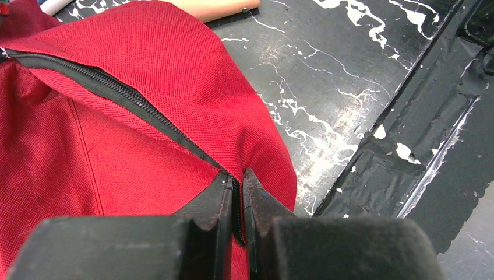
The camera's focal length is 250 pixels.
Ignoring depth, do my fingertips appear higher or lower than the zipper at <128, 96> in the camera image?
The fingertips are lower in the camera image.

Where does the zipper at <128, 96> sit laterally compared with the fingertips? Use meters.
From here, 0.062 m to the left.

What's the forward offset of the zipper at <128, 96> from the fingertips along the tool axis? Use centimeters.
Still 2.9 cm.

